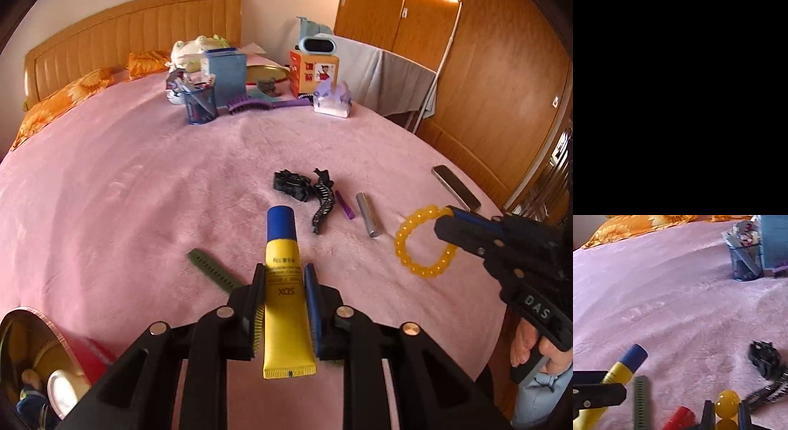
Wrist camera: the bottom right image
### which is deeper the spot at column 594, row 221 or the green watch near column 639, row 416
the spot at column 594, row 221

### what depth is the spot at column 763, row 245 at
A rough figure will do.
638 millimeters

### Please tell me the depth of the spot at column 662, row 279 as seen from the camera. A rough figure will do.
682 millimeters

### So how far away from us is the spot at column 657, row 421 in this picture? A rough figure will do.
295 millimeters

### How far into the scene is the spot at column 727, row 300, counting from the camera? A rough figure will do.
527 millimeters

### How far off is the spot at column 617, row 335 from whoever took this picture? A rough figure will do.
478 millimeters

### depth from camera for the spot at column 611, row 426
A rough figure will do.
293 millimeters

